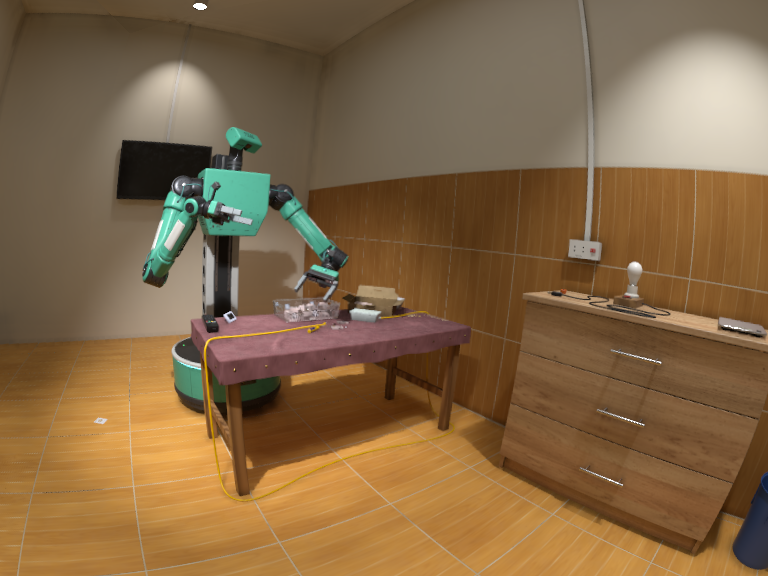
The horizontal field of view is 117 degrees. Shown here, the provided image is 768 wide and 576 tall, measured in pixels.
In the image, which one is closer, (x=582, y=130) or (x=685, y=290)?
(x=685, y=290)

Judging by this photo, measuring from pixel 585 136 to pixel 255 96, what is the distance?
2.632 meters

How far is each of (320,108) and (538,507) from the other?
3348mm

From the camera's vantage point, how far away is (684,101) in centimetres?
98.3

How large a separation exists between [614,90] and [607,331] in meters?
1.009

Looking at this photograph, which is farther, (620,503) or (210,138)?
(210,138)

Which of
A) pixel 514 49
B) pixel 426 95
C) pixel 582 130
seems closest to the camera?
pixel 582 130

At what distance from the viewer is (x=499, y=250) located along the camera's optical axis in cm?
174.5

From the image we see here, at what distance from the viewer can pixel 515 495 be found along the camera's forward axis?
1.177 m

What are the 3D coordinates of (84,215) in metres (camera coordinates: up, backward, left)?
(0.537, -2.138, 2.219)

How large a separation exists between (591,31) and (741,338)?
1400mm

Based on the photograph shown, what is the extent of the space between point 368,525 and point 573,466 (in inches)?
28.48

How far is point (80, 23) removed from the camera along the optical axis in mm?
1721

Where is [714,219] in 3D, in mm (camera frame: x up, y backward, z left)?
(243, -957, -1171)

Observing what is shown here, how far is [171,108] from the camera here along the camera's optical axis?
2.389 meters

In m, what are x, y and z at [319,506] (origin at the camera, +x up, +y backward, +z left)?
(-0.721, -1.087, 0.213)

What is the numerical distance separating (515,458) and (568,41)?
182.9 centimetres

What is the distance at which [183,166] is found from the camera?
2.520 meters

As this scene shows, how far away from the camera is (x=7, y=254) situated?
1.765 m

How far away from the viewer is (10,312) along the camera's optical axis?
182.3cm

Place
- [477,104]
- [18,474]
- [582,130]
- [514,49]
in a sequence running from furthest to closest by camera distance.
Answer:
[477,104]
[514,49]
[582,130]
[18,474]

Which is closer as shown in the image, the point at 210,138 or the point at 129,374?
the point at 129,374

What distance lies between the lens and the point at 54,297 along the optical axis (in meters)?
2.060
